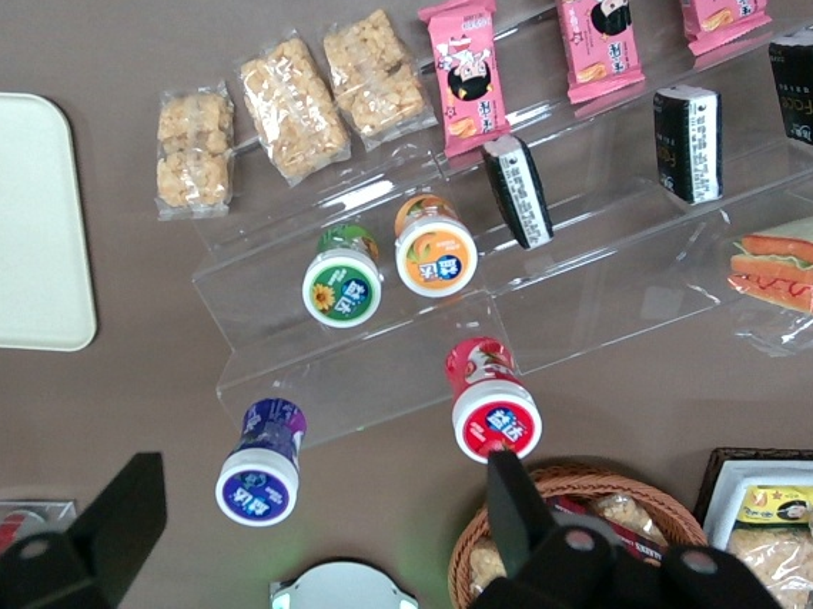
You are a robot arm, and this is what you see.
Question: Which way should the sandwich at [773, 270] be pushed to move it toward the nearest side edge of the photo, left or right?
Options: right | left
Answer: right

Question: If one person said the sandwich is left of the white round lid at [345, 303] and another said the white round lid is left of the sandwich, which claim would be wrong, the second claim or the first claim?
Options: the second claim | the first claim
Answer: the first claim

